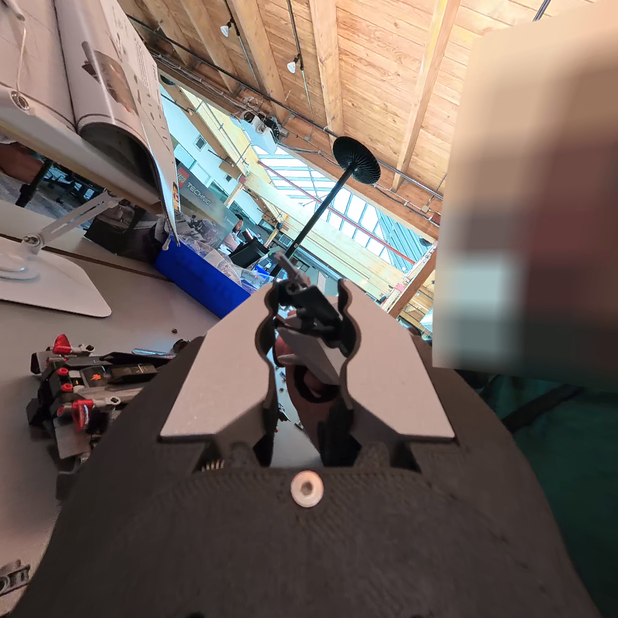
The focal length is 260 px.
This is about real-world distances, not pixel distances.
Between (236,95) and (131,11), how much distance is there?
213.8 cm

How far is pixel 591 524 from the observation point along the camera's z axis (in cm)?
16.9

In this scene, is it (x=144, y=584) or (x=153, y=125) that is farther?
(x=153, y=125)

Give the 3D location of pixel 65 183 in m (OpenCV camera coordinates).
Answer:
(-3.173, -1.634, 3.379)

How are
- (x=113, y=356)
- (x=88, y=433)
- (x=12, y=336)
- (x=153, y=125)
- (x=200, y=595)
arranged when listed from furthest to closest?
(x=153, y=125) → (x=12, y=336) → (x=113, y=356) → (x=88, y=433) → (x=200, y=595)

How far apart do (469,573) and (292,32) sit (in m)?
4.74

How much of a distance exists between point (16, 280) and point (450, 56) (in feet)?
11.49

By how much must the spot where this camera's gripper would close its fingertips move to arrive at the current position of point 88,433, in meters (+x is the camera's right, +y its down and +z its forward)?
(-0.143, 0.096, 0.017)

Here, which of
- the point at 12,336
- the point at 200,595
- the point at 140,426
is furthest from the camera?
the point at 12,336

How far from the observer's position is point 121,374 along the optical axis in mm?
200

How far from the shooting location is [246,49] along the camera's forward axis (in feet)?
13.21

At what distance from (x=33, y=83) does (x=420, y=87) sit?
3.25 m

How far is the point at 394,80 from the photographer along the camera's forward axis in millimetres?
2935

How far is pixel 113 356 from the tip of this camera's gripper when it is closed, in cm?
17.3

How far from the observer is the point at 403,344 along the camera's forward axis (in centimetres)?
8.9

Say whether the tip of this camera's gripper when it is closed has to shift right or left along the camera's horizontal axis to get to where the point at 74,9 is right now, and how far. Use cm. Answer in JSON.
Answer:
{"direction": "left", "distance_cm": 22.8}

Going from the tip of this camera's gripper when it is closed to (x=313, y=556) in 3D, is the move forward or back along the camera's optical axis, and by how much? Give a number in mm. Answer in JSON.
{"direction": "back", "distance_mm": 110}

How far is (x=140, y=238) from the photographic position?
2.044ft

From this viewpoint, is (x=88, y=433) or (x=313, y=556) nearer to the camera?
(x=313, y=556)

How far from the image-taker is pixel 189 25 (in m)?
4.33

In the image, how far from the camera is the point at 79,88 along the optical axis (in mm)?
245

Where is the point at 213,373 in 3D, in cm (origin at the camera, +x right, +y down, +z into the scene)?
(-2.9, 1.9, 7.8)

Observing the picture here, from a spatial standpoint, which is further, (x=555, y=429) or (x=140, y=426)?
(x=555, y=429)

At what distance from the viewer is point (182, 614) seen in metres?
0.04

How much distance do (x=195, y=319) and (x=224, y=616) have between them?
0.58m

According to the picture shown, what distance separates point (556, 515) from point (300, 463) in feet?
0.85

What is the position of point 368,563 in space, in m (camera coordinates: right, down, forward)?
(0.009, 0.040, 0.041)
